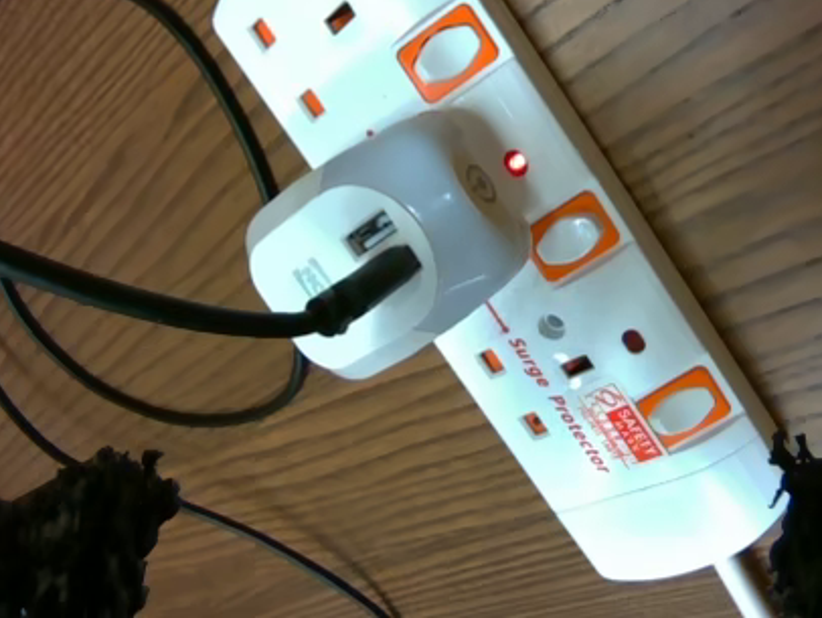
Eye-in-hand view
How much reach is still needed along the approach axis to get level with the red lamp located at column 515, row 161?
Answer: 3.3 inches
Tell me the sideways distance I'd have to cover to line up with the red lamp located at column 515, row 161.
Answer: Right: 0.4 inches
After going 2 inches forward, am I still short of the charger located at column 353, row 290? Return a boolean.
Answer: False
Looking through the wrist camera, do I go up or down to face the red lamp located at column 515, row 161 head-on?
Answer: Up
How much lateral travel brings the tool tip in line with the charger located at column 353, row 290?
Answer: Left: 0.9 inches
